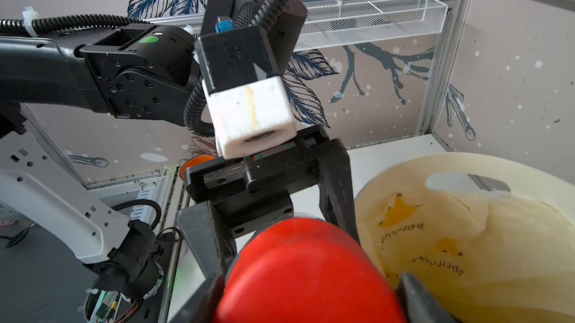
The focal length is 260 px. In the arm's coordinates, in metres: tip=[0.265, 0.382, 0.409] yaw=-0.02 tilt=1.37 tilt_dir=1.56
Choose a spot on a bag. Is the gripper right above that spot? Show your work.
Bag: at (555, 286)
Going straight down, the gripper lands at: (311, 286)
Error right in the image ~ 0.245 m
Error up in the image ~ 0.079 m
Image right, in the arm's axes = (cos(yaw), sin(yaw)) = (cos(-0.02), sin(-0.02)) = (1.000, -0.020)
Image up, in the arm's axes = (-sin(yaw), cos(yaw)) = (0.020, 1.000)
Move = error right * image right + error up * image up = 0.245 * (1.000, -0.020) + 0.079 * (0.020, 1.000) = (0.247, 0.074) m
Goal = tip + move = (0.265, 0.382) + (0.247, 0.074) = (0.512, 0.456) m
Distance to move = sqrt(0.247**2 + 0.074**2) = 0.258 m
Lined up (within 0.02 m)? 0.258 >= 0.02, so no
